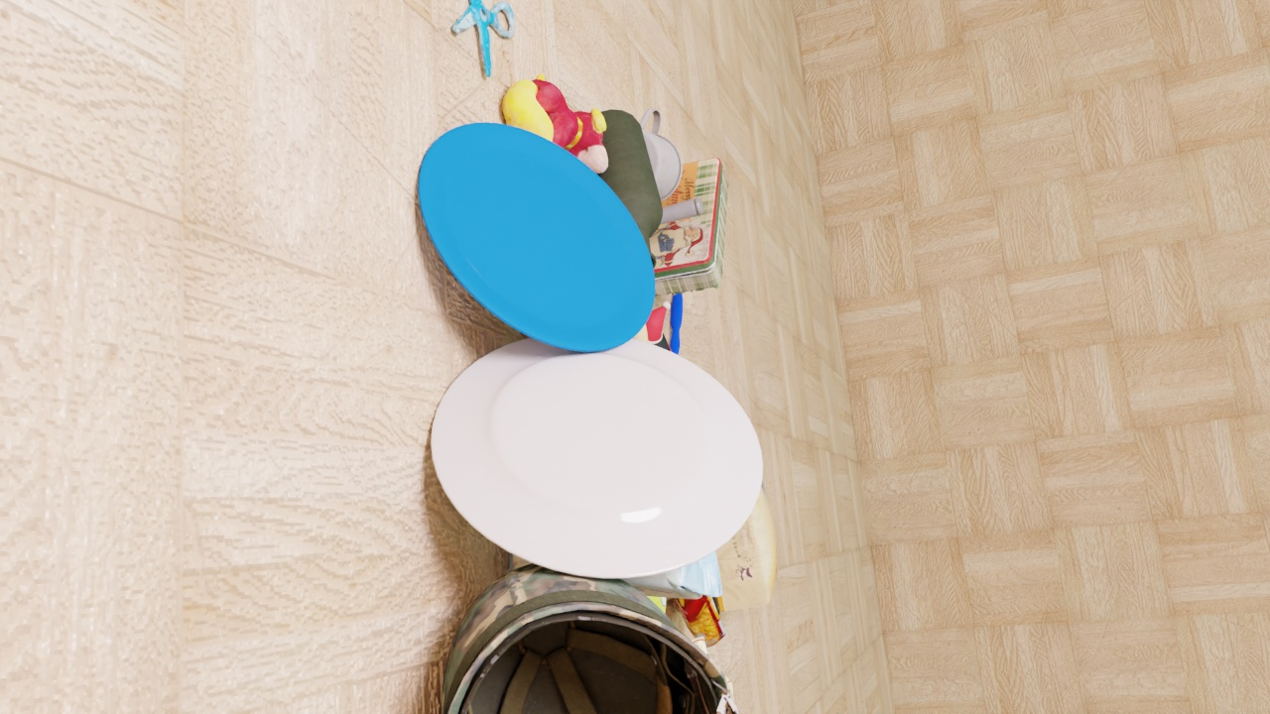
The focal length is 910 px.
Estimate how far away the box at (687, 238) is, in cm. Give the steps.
Edges: (691, 161), (685, 292)
True size: about 16.3 cm
Size in the image = sqrt((691 - 685)^2 + (292 - 161)^2) = 131 px
Depth = focal length * true size / size in the image = 910 * 16.3 / 131 = 113.2 cm
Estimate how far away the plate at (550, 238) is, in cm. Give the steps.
Edges: (423, 156), (644, 324)
True size: about 22.9 cm
Size in the image = sqrt((644 - 423)^2 + (324 - 156)^2) = 278 px
Depth = focal length * true size / size in the image = 910 * 22.9 / 278 = 75.0 cm
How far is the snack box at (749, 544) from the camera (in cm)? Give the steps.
Edges: (761, 490), (769, 602)
True size: about 14.7 cm
Size in the image = sqrt((769 - 761)^2 + (602 - 490)^2) = 112 px
Depth = focal length * true size / size in the image = 910 * 14.7 / 112 = 119.4 cm
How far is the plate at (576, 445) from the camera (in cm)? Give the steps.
Edges: (432, 459), (763, 459)
True size: about 24.1 cm
Size in the image = 763 - 432 = 331 px
Depth = focal length * true size / size in the image = 910 * 24.1 / 331 = 66.3 cm
